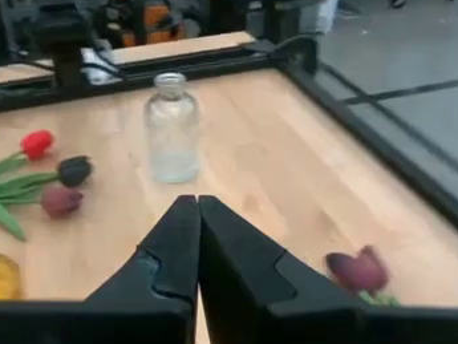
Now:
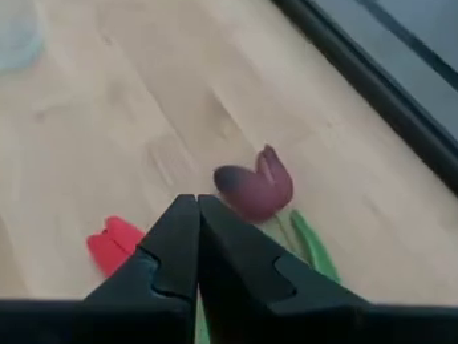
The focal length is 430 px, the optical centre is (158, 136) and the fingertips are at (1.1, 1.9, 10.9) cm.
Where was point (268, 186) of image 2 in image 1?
[367, 268]
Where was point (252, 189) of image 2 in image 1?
[354, 268]
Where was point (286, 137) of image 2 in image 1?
[383, 245]
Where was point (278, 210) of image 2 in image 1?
[375, 287]
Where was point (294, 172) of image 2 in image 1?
[389, 266]
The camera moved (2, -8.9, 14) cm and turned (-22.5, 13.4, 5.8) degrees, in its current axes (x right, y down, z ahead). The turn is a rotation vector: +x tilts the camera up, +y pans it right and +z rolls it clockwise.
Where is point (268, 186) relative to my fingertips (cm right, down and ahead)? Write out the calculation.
In image 1: (367, 268)
Lens distortion: small
Corrected for the turn = (367, 268) rotated by (22.5, -13.4, -5.8) degrees = (251, 77)
Shift in y = 77 − 186 = -109 px
Pixels from centre = 77 − 136 = -59 px
Depth = (focal length × move down − pixels from centre × move ahead) / shift = (430 × (-8.9) − (-59) × 14) / (-109) = (-3827 − (-826)) / (-109) = -3001 / (-109) = 27.5 cm
Right of the camera = (x − centre x) × depth / focal length = (268 − 158) × 27.5 / 430 = 7.0 cm
Down from the camera = (y − centre y) × depth / focal length = (186 − 136) × 27.5 / 430 = 3.2 cm
Offset = (right, down, depth) − fingertips = (7.0, 3.2, 27.5) − (1.1, 1.9, 10.9) = (5.9, 1.3, 16.6) cm
If I closed now, would that point be between the fingertips? no
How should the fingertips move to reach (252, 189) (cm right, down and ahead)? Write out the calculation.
In image 1: (354, 268)
Lens distortion: small
Corrected for the turn = (354, 268) rotated by (22.5, -13.4, -5.8) degrees = (240, 78)
Shift in y = 78 − 189 = -111 px
Pixels from centre = 78 − 136 = -58 px
Depth = (focal length × move down − pixels from centre × move ahead) / shift = (430 × (-8.9) − (-58) × 14) / (-111) = (-3827 − (-812)) / (-111) = -3015 / (-111) = 27.2 cm
Right of the camera = (x − centre x) × depth / focal length = (252 − 158) × 27.2 / 430 = 5.9 cm
Down from the camera = (y − centre y) × depth / focal length = (189 − 136) × 27.2 / 430 = 3.4 cm
Offset = (right, down, depth) − fingertips = (5.9, 3.4, 27.2) − (1.1, 1.9, 10.9) = (4.8, 1.5, 16.3) cm
If I closed now, would that point be between the fingertips? no
